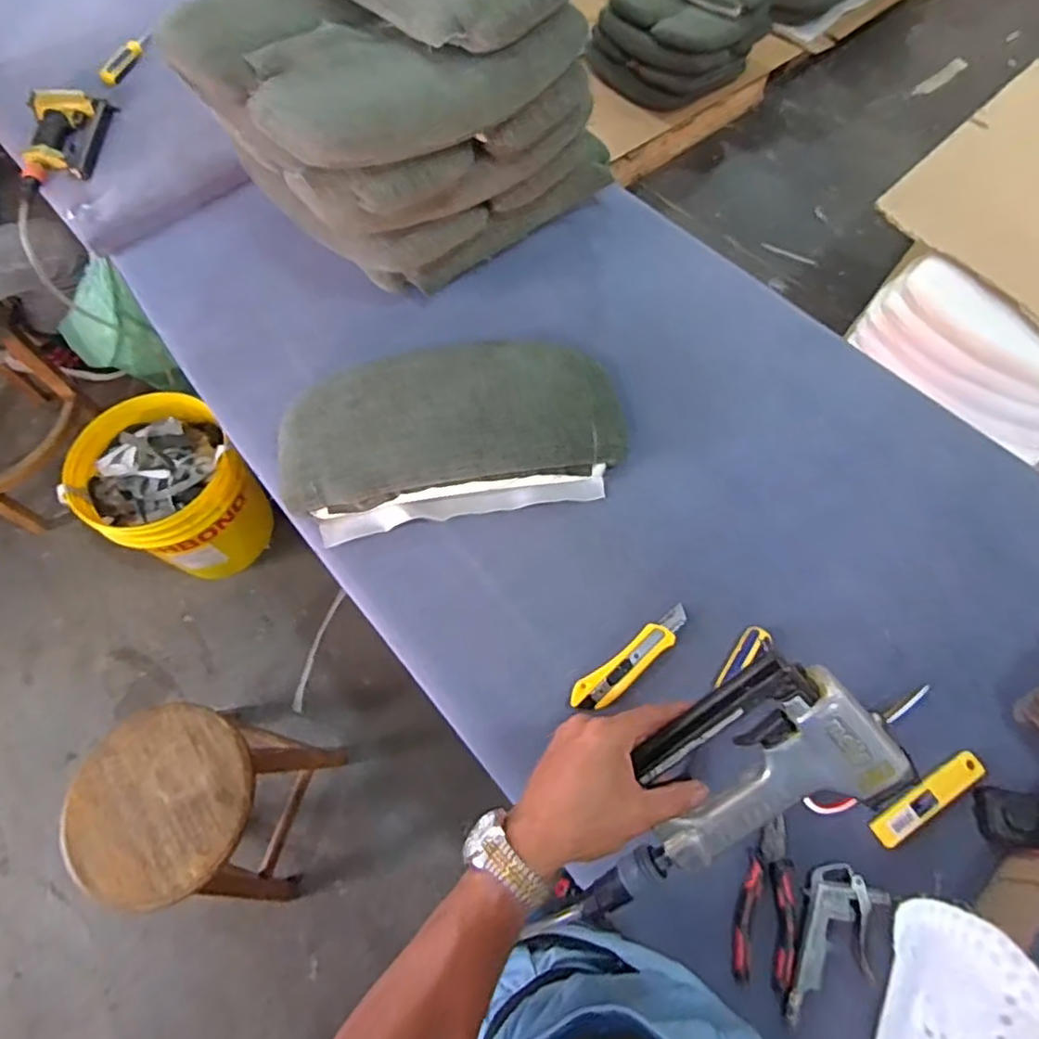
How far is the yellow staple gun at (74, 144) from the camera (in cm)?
108.8
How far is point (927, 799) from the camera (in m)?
0.635
